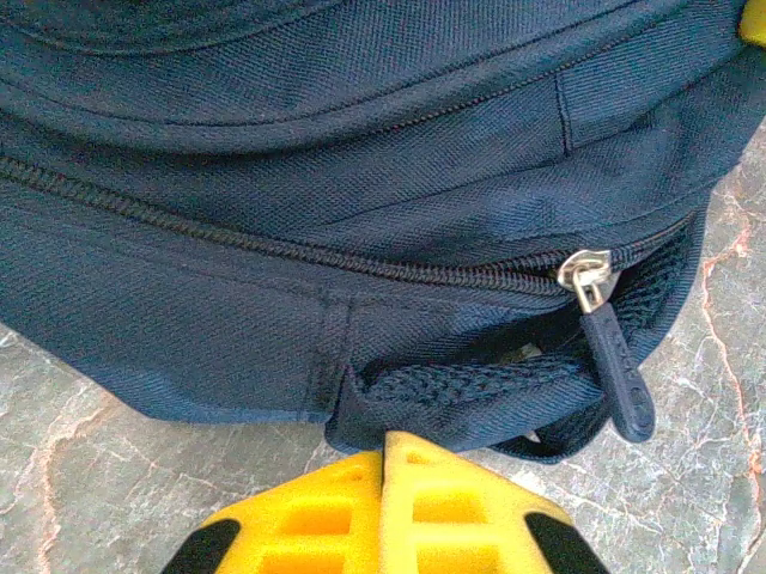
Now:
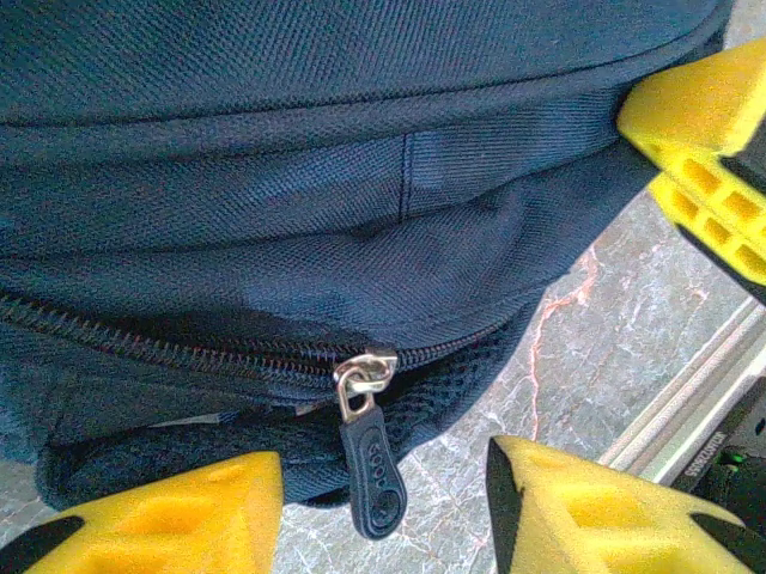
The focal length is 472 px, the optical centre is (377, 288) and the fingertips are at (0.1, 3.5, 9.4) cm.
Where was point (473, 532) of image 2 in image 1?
[706, 510]
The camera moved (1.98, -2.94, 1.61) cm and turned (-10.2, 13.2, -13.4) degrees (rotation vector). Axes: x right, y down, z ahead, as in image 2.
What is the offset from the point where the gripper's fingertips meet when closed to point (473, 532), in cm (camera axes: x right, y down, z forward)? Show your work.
In image 1: (706, 510)
Lens distortion: small
With the camera's turn undone = (706, 510) rotated by (10.2, -13.2, 13.4) degrees = (510, 443)
Parallax in y = 443 - 532 = -89 px
Pixels from centre = 443 - 288 = 155 px
Depth = (focal length * move down - pixels from centre * move ahead) / parallax = (472 * (-2.94) - 155 * 1.61) / (-89) = (-1387.68 - 249.55) / (-89) = -1637.23 / (-89) = 18.4 cm
Right of the camera = (x - centre x) * depth / focal length = (473 - 377) * 18.4 / 472 = 3.7 cm
Down from the camera = (y - centre y) * depth / focal length = (532 - 288) * 18.4 / 472 = 9.5 cm
From the fingertips = (right, down, depth) - fingertips = (3.7, 9.5, 18.4) - (0.1, 3.5, 9.4) = (3.6, 6.0, 9.0) cm
If I closed now, would that point be between the fingertips? no
